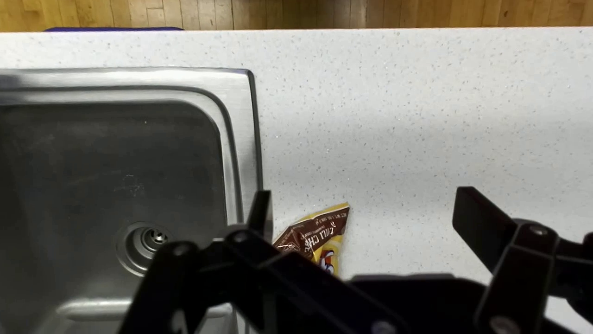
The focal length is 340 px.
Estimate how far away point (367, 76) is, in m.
0.399
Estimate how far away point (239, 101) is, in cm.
40.3
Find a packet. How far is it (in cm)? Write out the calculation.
Location: (320, 232)
Edges: (285, 230), (342, 239)
Size in pixels = √((342 - 285)² + (239 - 230)²) = 58 px
Real size ≈ 7.7 cm
Distance = focal length × real size / size in pixels = 340 × 7.7 / 58 = 45.1 cm
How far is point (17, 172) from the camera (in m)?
0.553
